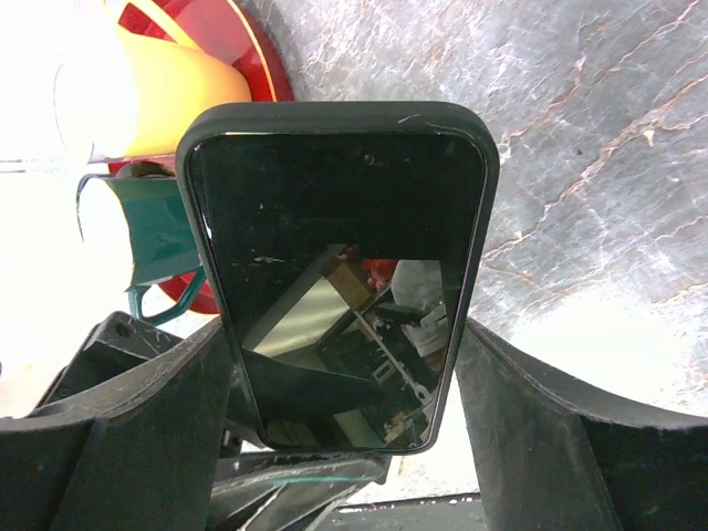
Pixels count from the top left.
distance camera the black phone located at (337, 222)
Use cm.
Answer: It's roughly 10.9 cm from the lens.
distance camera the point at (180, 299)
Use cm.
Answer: It's roughly 36.9 cm from the lens.
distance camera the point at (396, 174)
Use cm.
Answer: It's roughly 9.9 cm from the lens.
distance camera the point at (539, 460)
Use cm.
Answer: It's roughly 8.2 cm from the lens.
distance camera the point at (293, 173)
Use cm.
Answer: It's roughly 10.0 cm from the lens.
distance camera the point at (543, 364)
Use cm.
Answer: It's roughly 10.0 cm from the lens.
